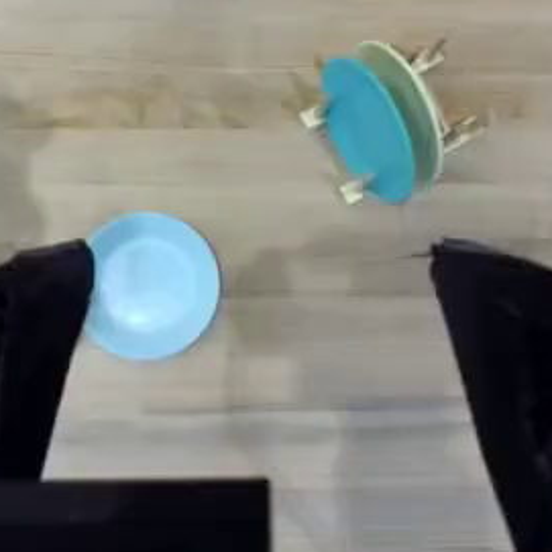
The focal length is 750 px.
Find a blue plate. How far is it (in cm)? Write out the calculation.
Pixel: (155, 296)
Opposite edges: (152, 212), (152, 359)
Apparent size = 359 - 212 = 147 px
Physical size: about 11.4 cm
Depth = focal length * physical size / apparent size = 750 * 11.4 / 147 = 58.2 cm
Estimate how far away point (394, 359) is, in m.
0.585
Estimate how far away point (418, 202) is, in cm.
60.1
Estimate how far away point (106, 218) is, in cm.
59.2
